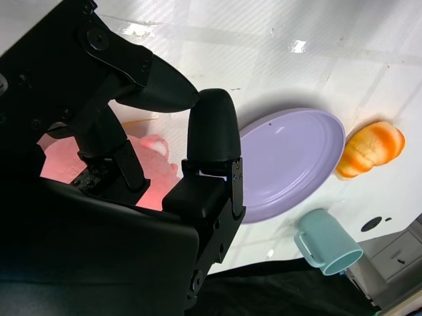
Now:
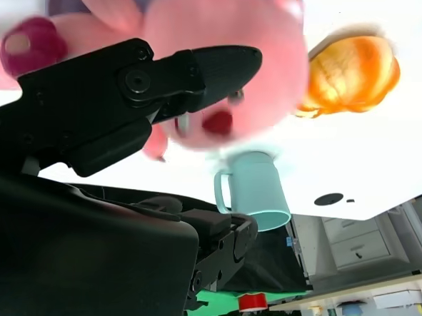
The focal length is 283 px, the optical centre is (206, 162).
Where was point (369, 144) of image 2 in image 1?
[392, 177]
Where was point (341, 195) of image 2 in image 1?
[380, 218]
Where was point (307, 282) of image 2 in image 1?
[373, 304]
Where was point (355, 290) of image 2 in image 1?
[413, 298]
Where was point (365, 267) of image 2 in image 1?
[412, 271]
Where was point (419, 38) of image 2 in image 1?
[405, 112]
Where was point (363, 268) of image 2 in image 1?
[410, 273]
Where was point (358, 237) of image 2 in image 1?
[393, 243]
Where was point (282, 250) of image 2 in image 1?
[339, 280]
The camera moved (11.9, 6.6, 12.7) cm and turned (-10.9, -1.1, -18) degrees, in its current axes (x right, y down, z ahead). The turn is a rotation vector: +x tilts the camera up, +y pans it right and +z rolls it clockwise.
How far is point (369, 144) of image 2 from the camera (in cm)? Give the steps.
Same point in image 1: (392, 177)
Lens distortion: small
With the camera's turn undone = (392, 177) rotated by (10.9, 1.1, 18) degrees = (392, 182)
Parallax in y = 182 − 144 = 38 px
Pixels from centre = 182 − 162 = 20 px
Depth = (focal length × move down − pixels from centre × move ahead) / parallax = (283 × 6.6 − 20 × 12.7) / 38 = (1867.8 − 254) / 38 = 1613.8 / 38 = 42.5 cm
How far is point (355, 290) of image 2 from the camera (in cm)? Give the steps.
Same point in image 1: (413, 298)
Lens distortion: small
With the camera's turn undone = (413, 298) rotated by (10.9, 1.1, 18) degrees = (362, 291)
Parallax in x = 362 − 355 = 7 px, too small to triangulate
Depth by eye ≈ 171.1 cm
